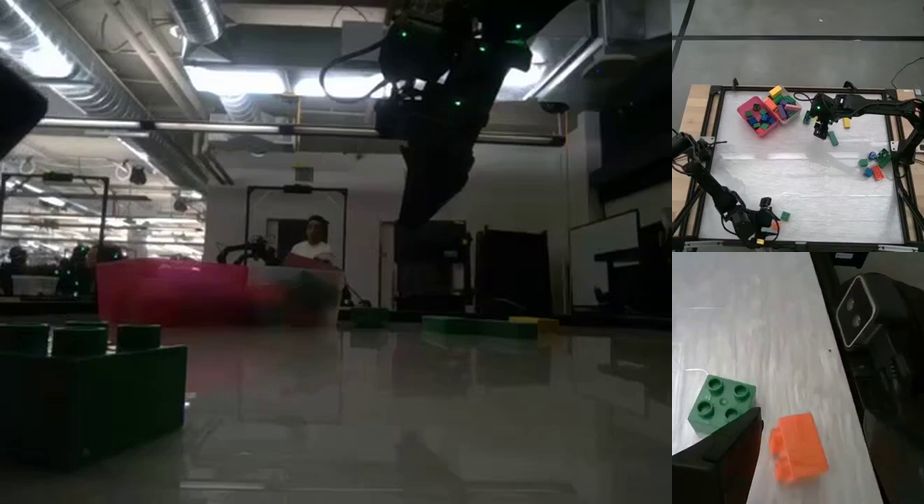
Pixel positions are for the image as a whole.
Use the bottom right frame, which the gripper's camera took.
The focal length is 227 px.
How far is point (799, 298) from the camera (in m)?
0.22
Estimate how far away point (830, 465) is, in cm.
14.6
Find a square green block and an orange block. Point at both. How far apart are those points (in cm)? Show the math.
Square green block: pixel (722, 403), depth ≈ 13.4 cm
Orange block: pixel (798, 446), depth ≈ 11.5 cm
Difference in the image plane ≈ 4.8 cm
Depth difference = 13.4 − 11.5 = 1.9 cm
Total distance = √(difference in the image plane² + depth difference²) = √(4.8² + 1.9²) = 5.2 cm
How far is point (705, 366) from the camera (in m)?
0.17
